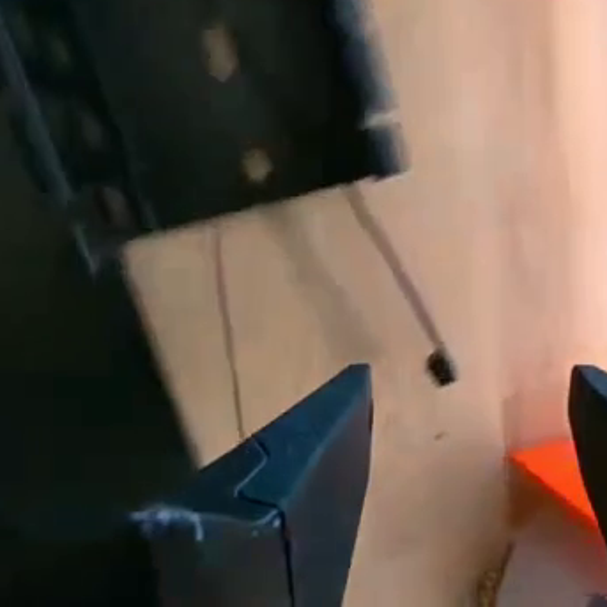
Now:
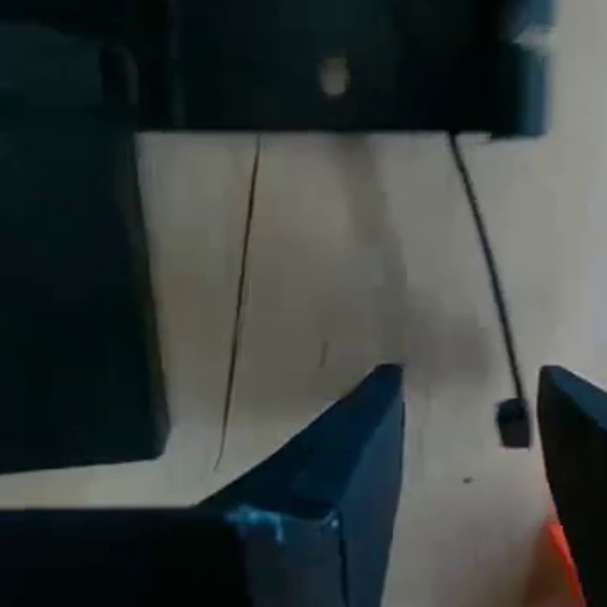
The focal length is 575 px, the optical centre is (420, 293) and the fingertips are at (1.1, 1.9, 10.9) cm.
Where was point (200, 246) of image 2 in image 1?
[185, 302]
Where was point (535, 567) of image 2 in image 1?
[512, 490]
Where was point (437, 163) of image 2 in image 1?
[343, 206]
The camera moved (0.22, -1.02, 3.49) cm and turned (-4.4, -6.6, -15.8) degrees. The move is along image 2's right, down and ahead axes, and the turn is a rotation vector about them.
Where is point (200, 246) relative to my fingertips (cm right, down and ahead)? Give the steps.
In image 1: (185, 302)
Lens distortion: small
Without the rotation = (185, 302) rotated by (4.4, 6.6, 15.8) degrees = (269, 205)
Disparity in x = 269 - 200 = 69 px
Pixels from centre = 269 - 420 = -151 px
Depth = (focal length * move right - pixels from centre * move ahead) / disparity = (575 * 0.22 - (-151) * 3.49) / 69 = (126.5 - (-526.99)) / 69 = 653.49 / 69 = 9.5 cm
Right of the camera = (x - centre x) * depth / focal length = (200 - 420) * 9.5 / 575 = -3.6 cm
Down from the camera = (y - centre y) * depth / focal length = (246 - 293) * 9.5 / 575 = -0.8 cm
Offset = (right, down, depth) - fingertips = (-3.6, -0.8, 9.5) - (1.1, 1.9, 10.9) = (-4.7, -2.7, -1.4) cm
Is that point where the fingertips would close? no
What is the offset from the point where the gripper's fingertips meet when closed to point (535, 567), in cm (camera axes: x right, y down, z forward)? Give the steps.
In image 1: (512, 490)
Lens distortion: small
Without the rotation = (512, 490) rotated by (4.4, 6.6, 15.8) degrees = (526, 472)
Disparity in y = 472 - 567 = -95 px
Pixels from centre = 472 - 293 = 179 px
Depth = (focal length * move down - pixels from centre * move ahead) / disparity = (575 * (-1.02) - 179 * 3.49) / (-95) = (-586.5 - 624.71) / (-95) = -1211.21 / (-95) = 12.7 cm
Right of the camera = (x - centre x) * depth / focal length = (535 - 420) * 12.7 / 575 = 2.5 cm
Down from the camera = (y - centre y) * depth / focal length = (567 - 293) * 12.7 / 575 = 6.1 cm
Offset = (right, down, depth) - fingertips = (2.5, 6.1, 12.7) - (1.1, 1.9, 10.9) = (1.4, 4.2, 1.8) cm
Is that point where the fingertips would close? no
